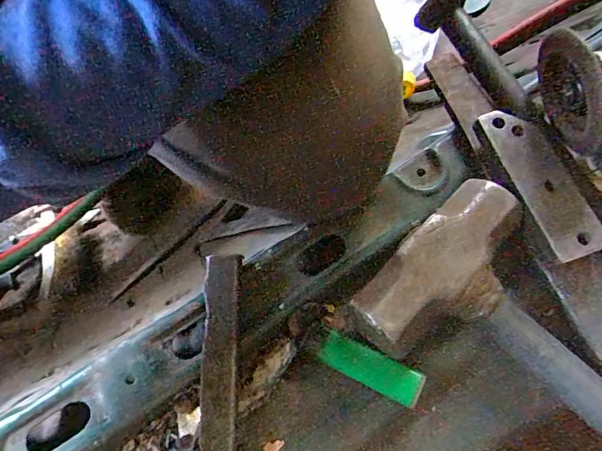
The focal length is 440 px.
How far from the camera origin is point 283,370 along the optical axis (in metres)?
0.29

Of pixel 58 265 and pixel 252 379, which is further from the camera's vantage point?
pixel 58 265

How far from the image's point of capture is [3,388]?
1.234ft

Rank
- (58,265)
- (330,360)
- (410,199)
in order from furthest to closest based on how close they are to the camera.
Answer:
(58,265), (410,199), (330,360)

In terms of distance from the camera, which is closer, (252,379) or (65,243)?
(252,379)

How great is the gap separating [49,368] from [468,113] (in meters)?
0.40

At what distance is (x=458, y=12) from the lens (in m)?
0.37

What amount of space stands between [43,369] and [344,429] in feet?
0.88

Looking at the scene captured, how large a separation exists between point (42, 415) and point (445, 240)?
10.70 inches

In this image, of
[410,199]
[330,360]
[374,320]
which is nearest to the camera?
[374,320]

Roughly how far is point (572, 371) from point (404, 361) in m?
0.10

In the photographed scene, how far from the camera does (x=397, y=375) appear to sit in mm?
274

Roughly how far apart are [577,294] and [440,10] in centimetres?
25.3

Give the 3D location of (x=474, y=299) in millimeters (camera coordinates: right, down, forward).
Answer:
(107, 46, 269)

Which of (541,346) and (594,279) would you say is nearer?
(541,346)

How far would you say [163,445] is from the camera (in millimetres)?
277

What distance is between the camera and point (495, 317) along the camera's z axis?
0.27 metres

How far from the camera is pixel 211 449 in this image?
25.8 cm

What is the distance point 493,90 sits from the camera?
1.093 ft

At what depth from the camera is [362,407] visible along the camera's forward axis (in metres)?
0.28

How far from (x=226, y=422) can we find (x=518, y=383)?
0.18m

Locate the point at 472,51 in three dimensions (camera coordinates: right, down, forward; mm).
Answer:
(137, -139, 353)

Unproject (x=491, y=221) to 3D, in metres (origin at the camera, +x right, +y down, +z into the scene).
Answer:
(0.121, -0.002, 0.278)
